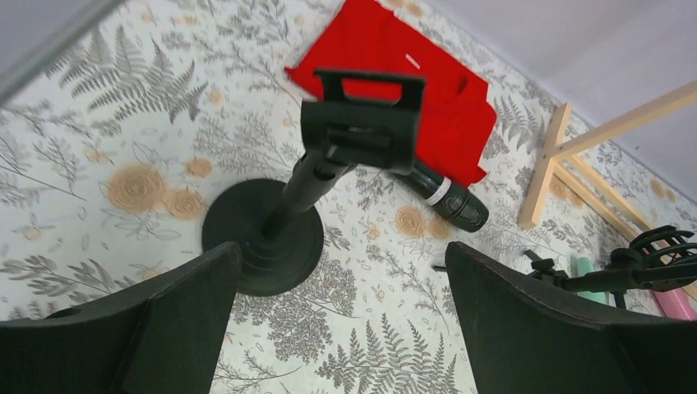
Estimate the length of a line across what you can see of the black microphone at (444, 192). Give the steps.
Real size ≈ 3.6 cm
Edge pixels: (433, 207), (453, 182)
Apparent size = √((453 - 433)² + (207 - 182)²) = 32 px
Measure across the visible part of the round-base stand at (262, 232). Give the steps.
Real size ≈ 11.0 cm
Edge pixels: (226, 189), (302, 281)
Apparent size = √((302 - 226)² + (281 - 189)²) = 119 px
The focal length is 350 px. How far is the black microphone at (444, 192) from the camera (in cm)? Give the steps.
Depth = focal length · real size / apparent size = 350 · 3.6 / 32 = 39.4 cm
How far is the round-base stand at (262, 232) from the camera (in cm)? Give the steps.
Depth = focal length · real size / apparent size = 350 · 11.0 / 119 = 32.4 cm
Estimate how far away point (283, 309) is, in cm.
32.3
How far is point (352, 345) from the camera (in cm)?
33.8
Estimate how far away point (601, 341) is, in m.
0.059
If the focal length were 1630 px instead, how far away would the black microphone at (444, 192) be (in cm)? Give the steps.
Depth = focal length · real size / apparent size = 1630 · 3.6 / 32 = 183.4 cm
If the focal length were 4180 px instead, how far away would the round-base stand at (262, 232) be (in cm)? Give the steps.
Depth = focal length · real size / apparent size = 4180 · 11.0 / 119 = 386.4 cm
